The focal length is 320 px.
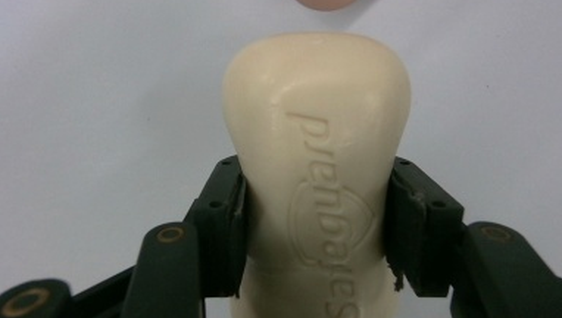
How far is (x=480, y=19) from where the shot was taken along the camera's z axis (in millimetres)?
156

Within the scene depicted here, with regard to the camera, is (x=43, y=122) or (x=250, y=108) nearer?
(x=250, y=108)

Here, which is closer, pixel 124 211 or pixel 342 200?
pixel 342 200

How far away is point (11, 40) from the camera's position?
5.99 inches

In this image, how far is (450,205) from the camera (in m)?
0.071

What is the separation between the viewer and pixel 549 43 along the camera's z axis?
157mm

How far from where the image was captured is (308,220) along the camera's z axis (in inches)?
3.16

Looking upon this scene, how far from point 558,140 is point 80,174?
0.771 ft

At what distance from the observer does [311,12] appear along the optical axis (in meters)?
0.154

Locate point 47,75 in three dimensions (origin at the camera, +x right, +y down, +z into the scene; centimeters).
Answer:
(-11.1, -3.9, 15.2)

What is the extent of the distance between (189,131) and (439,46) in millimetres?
130

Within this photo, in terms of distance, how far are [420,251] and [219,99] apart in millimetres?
113

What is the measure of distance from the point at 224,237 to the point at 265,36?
113mm

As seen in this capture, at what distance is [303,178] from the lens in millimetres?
79

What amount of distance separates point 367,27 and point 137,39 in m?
0.111

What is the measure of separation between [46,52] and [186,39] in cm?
6.6

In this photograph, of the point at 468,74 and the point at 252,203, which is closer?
the point at 252,203

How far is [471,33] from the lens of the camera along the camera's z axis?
0.156 meters

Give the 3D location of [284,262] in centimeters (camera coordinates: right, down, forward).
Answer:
(0.1, 2.7, 8.3)

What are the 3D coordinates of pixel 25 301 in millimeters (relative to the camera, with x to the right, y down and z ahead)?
(-43, 24, 54)

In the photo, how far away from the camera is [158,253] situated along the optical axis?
0.208 feet
